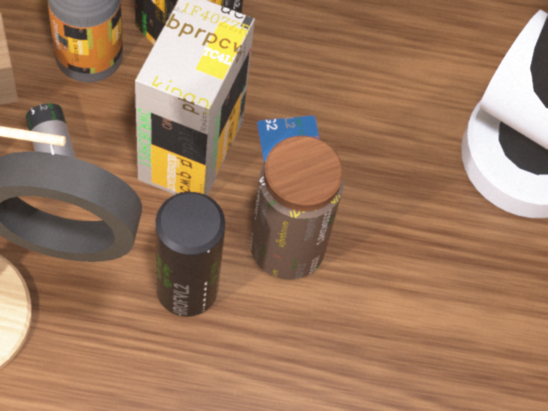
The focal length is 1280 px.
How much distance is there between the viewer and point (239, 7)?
115.9 cm

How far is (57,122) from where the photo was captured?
1112 millimetres

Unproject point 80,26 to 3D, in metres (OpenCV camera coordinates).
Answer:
(-0.165, -0.152, 1.089)

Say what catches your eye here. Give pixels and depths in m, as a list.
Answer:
- jar (295, 206): 0.973 m
- box (192, 96): 0.978 m

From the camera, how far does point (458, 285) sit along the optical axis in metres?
1.107

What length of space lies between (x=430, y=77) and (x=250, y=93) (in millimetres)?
171

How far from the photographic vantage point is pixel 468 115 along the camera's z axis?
1186mm

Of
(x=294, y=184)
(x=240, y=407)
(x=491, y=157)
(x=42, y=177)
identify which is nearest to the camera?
(x=42, y=177)

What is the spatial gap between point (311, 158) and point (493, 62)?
30.8cm

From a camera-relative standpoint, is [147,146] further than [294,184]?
Yes

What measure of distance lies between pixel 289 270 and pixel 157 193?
142mm

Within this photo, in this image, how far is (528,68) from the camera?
102.7cm

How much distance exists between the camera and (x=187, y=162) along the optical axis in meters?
1.063

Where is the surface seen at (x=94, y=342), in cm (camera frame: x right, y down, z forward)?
(-14.8, 11.3, 105.7)

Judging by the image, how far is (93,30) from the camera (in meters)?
1.097

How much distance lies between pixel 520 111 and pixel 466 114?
14.4 centimetres

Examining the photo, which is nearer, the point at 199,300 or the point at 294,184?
the point at 294,184

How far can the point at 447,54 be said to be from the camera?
1.214 metres
